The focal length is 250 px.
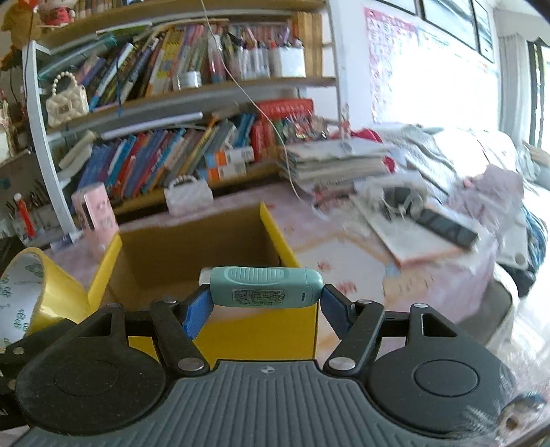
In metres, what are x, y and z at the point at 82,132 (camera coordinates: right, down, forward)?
(-0.600, -0.316, 0.644)

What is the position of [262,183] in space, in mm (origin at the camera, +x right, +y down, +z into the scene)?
(-8, -147, 831)

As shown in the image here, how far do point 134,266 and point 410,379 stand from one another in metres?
0.42

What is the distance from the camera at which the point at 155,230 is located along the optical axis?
368mm

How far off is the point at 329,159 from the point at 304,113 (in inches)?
13.09

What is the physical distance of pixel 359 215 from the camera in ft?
1.84

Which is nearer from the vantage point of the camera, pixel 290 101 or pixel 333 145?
pixel 333 145

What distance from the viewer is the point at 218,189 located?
78.1 cm

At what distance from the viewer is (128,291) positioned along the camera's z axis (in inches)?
13.80

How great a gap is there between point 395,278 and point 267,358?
0.26 metres

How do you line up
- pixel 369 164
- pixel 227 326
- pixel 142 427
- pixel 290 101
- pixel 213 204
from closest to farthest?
pixel 142 427, pixel 227 326, pixel 369 164, pixel 213 204, pixel 290 101

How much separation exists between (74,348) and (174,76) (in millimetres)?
740

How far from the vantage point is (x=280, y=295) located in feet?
0.42

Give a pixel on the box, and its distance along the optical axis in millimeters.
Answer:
[275, 332], 218 millimeters

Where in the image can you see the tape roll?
(33, 292)

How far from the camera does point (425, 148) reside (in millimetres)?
1090

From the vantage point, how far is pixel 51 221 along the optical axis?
68.4 cm

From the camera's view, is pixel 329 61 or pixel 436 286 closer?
pixel 436 286

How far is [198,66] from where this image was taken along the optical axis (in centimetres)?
64.0
